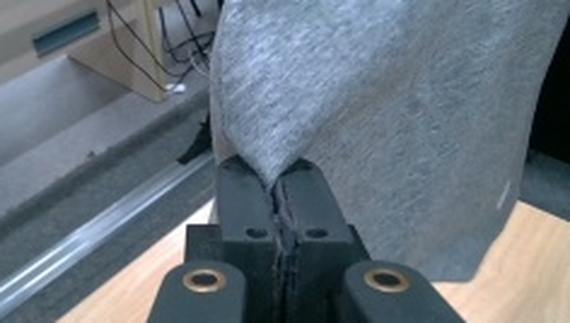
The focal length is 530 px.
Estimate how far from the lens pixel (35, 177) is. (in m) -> 1.47m
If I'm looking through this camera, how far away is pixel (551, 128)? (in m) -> 1.32m
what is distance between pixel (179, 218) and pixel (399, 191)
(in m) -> 1.23m
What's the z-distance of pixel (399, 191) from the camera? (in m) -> 0.18m
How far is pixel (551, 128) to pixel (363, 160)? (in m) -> 1.31m
